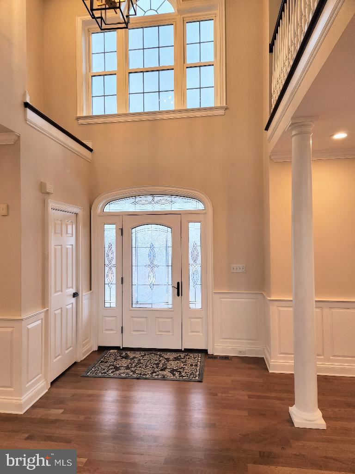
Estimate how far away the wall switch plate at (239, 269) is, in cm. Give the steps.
Opposite edges: (230, 268), (245, 268)
Actual size ≈ 21.4 cm
Apparent size = 245 − 230 = 15 px
Focal length ≈ 310 px
Distance = focal length × actual size ÷ apparent size = 310 × 21.4 ÷ 15 = 442.3 cm
